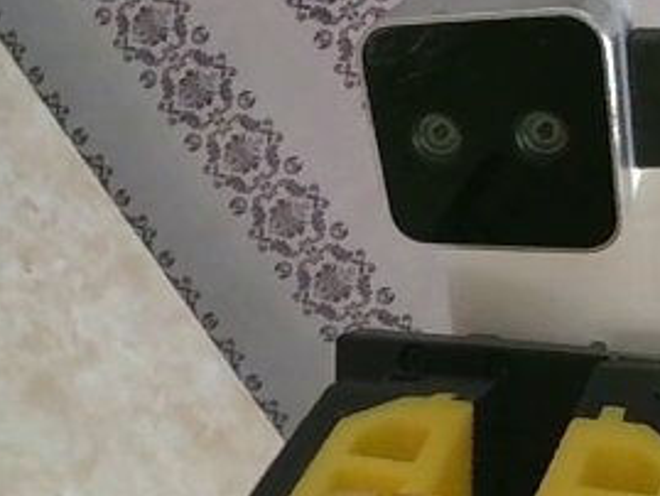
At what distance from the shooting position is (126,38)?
0.74 metres

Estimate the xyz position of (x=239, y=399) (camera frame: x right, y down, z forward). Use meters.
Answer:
(-0.063, 0.105, 0.689)

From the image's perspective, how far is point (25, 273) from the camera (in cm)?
58.8

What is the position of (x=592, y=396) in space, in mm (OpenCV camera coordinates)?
(40, 23, 147)

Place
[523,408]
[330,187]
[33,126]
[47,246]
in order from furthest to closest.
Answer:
[330,187] → [33,126] → [47,246] → [523,408]

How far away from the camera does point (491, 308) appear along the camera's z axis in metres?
0.18

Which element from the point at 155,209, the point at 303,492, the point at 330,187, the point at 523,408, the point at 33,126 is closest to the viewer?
the point at 303,492

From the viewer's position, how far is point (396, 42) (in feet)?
0.52

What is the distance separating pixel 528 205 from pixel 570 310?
0.03m

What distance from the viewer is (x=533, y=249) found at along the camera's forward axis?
0.539 ft

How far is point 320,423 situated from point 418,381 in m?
0.02

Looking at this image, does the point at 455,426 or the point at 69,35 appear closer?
the point at 455,426

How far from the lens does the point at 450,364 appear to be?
17.3 centimetres

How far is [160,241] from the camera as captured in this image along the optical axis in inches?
30.45

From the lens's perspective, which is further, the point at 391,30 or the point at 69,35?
the point at 69,35

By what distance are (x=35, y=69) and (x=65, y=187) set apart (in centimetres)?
15.5

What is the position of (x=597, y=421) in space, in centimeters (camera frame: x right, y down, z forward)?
(3.9, 2.5, 14.1)

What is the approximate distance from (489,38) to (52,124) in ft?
1.92

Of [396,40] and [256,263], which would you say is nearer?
[396,40]

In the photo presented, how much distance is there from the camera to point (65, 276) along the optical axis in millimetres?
615

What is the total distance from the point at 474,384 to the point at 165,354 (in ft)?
1.66

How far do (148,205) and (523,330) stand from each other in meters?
0.61

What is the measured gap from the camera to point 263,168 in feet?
2.40
